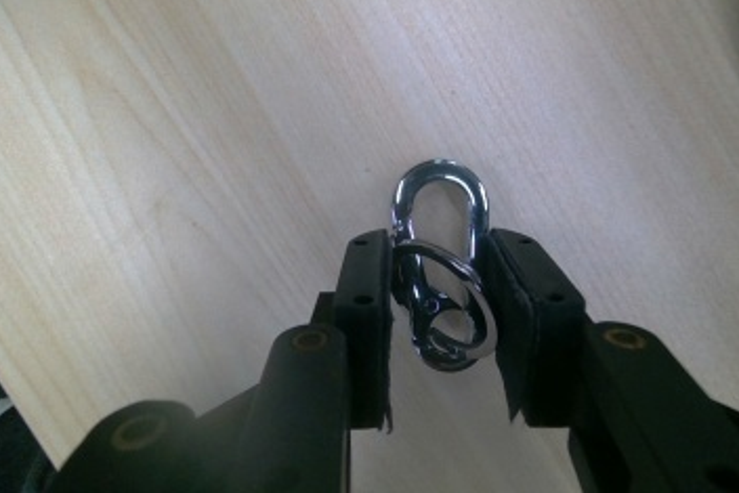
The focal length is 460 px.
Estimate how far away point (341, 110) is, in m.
0.115
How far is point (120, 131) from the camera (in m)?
0.120
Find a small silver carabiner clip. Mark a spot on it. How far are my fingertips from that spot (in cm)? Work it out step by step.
Where the fingertips would meet: pixel (433, 276), depth ≈ 11.2 cm
Small silver carabiner clip: pixel (450, 353), depth ≈ 9.4 cm
Forward = object depth - fingertip depth = 9.4 - 11.2 = -1.8 cm
Right of the fingertips ≈ 0.2 cm
Down from the fingertips ≈ 1.5 cm
Distance = √(forward² + right² + down²) = √((-1.8)² + 0.2² + 1.5²) = 2.4 cm
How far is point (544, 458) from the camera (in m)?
0.122
